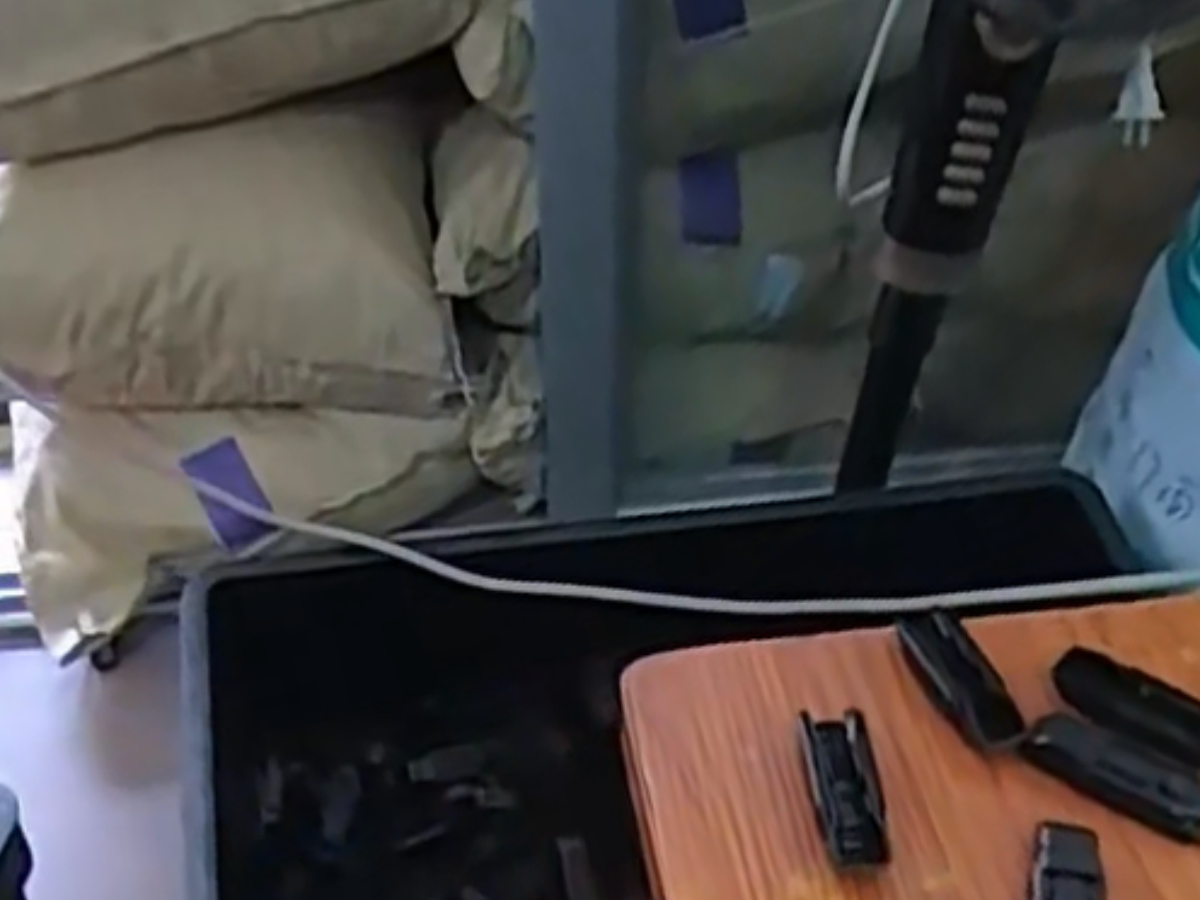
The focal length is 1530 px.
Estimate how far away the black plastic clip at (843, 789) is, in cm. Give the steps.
Edge pixels: (831, 719), (861, 869)
Real size: about 5.1 cm
Size in pixels = sqrt((861 - 831)^2 + (869 - 719)^2) = 153 px
Depth = focal length * real size / size in pixels = 1530 * 5.1 / 153 = 51.0 cm
